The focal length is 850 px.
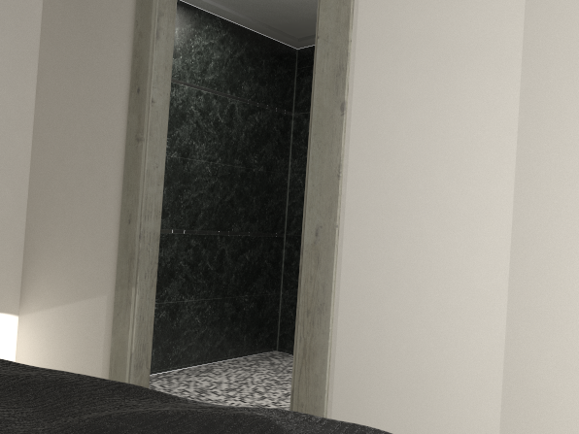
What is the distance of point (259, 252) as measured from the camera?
24.7 ft

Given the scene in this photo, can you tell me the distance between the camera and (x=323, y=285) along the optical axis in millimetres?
3717

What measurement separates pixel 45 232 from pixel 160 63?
1306 mm

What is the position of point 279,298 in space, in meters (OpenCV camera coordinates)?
(-0.09, 0.75, 7.84)

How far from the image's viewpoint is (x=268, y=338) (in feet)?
25.3

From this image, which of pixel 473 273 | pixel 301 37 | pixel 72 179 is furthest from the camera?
pixel 301 37

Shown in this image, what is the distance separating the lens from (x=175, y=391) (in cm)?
582

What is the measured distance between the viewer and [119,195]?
469 centimetres

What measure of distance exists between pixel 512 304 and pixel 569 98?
82cm

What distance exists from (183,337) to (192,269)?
1.74 ft

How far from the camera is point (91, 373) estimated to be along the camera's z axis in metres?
4.78

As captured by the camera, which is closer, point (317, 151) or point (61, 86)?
point (317, 151)

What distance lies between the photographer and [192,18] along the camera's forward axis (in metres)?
6.53

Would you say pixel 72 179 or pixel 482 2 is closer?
pixel 482 2

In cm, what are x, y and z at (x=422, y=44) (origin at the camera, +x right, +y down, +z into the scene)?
(56, -72, 352)

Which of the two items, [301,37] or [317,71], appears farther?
[301,37]

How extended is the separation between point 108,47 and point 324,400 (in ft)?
7.87

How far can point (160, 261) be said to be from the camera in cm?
638

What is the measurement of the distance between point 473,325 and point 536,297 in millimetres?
288

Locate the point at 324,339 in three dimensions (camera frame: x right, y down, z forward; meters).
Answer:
(0.16, 0.53, 3.70)

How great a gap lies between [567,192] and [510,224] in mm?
264

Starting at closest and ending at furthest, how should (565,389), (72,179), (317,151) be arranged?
(565,389), (317,151), (72,179)

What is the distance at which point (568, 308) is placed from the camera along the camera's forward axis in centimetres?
312
